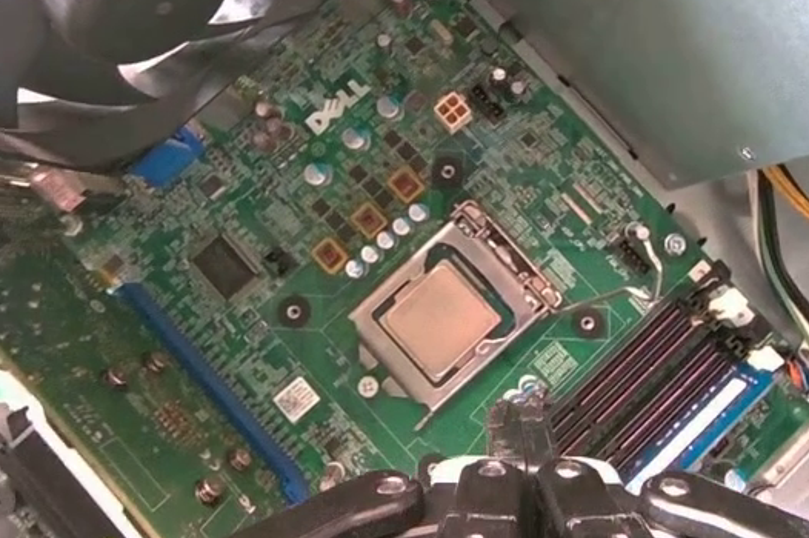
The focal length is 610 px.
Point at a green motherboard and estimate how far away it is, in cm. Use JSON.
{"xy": [396, 119], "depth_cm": 23.0}
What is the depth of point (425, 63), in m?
0.234
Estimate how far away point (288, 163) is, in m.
0.228
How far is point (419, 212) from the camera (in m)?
0.221
